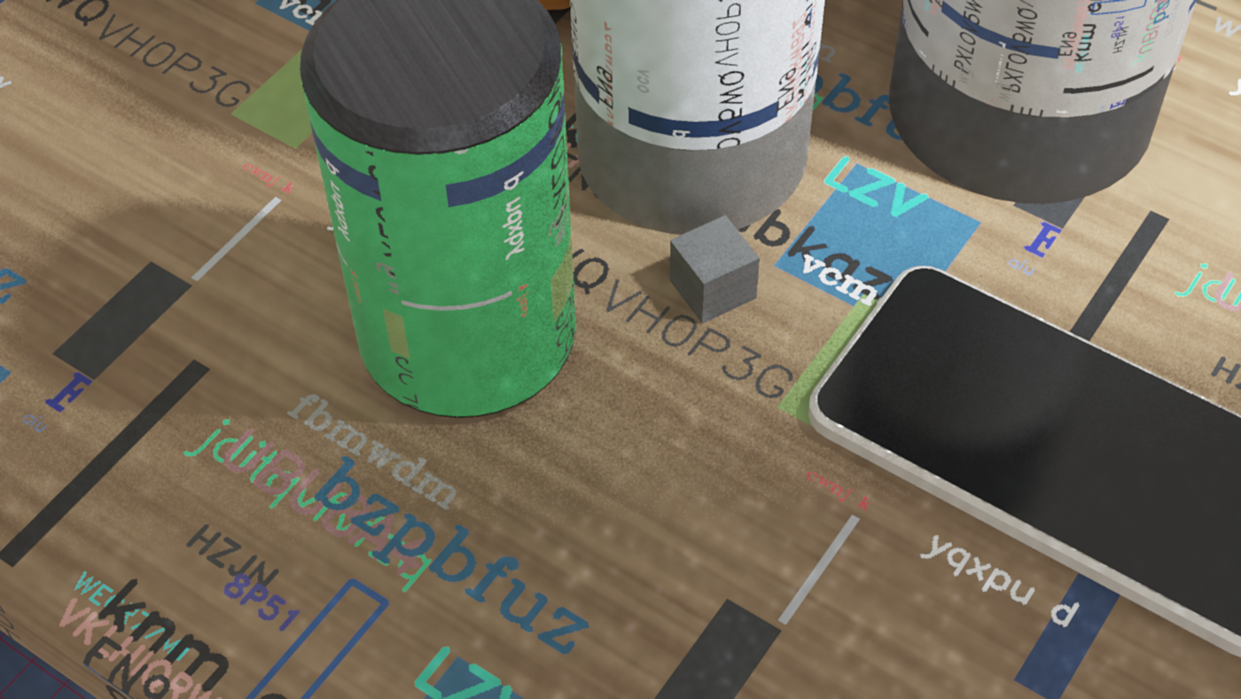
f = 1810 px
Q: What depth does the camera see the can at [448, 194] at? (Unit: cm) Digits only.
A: 45.1
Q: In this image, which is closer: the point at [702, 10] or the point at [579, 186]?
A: point at [702, 10]
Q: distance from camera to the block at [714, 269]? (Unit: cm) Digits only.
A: 54.2
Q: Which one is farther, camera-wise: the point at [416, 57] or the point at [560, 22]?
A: point at [560, 22]
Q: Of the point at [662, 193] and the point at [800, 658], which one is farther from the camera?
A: point at [662, 193]
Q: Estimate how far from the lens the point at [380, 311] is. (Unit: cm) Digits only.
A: 49.9
